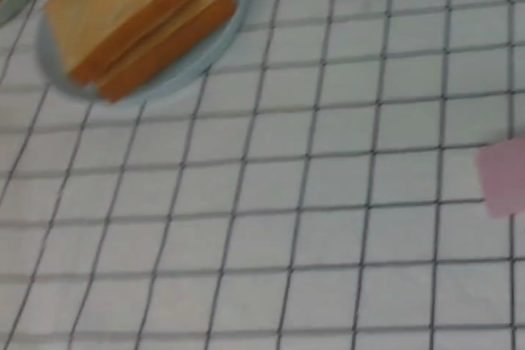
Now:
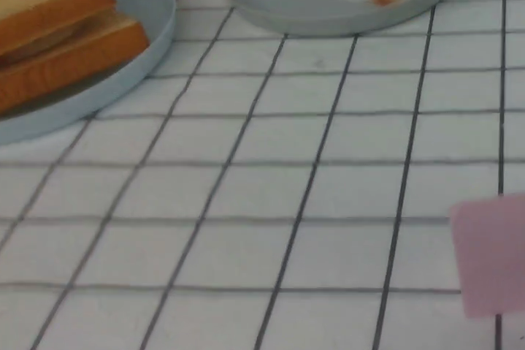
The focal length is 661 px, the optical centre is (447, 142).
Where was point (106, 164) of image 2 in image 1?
[230, 112]
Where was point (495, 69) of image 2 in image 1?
[504, 2]
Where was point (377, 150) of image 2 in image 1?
[421, 88]
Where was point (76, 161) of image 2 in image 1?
[207, 112]
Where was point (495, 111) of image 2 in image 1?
[505, 45]
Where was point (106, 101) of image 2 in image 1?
[215, 57]
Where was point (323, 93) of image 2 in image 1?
[374, 37]
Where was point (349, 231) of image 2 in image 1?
[409, 157]
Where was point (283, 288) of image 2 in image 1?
[372, 204]
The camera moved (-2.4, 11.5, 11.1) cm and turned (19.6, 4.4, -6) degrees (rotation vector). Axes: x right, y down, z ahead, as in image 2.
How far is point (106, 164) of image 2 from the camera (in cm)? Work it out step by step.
Match in image 1: (230, 112)
Lens distortion: small
Without the rotation = (230, 112) rotated by (-19.6, -4.4, 6) degrees = (154, 319)
Disparity in y = 319 − 164 = 155 px
Pixels from centre = 319 − 142 = 177 px
Depth = (focal length × move down − pixels from centre × move ahead) / disparity = (661 × 11.5 − 177 × 11.1) / 155 = (7601.5 − 1964.7) / 155 = 5636.8 / 155 = 36.4 cm
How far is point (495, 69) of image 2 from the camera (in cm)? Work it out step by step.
Match in image 1: (504, 2)
Lens distortion: small
Without the rotation = (504, 2) rotated by (-19.6, -4.4, 6) degrees = (455, 234)
Disparity in y = 234 − 69 = 165 px
Pixels from centre = 234 − 142 = 92 px
Depth = (focal length × move down − pixels from centre × move ahead) / disparity = (661 × 11.5 − 92 × 11.1) / 165 = (7601.5 − 1021.2) / 165 = 6580.3 / 165 = 39.9 cm
